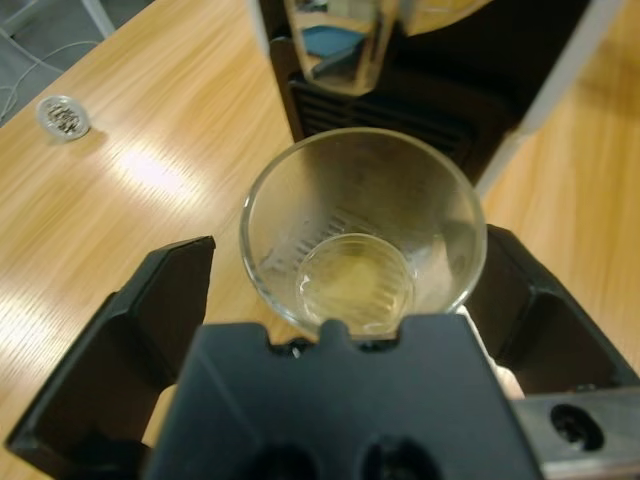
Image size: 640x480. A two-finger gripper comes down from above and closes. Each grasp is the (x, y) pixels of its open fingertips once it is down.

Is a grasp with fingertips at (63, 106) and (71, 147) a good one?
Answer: Yes

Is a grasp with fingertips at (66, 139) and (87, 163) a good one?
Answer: No

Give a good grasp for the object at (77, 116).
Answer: [[42, 133], [99, 111]]

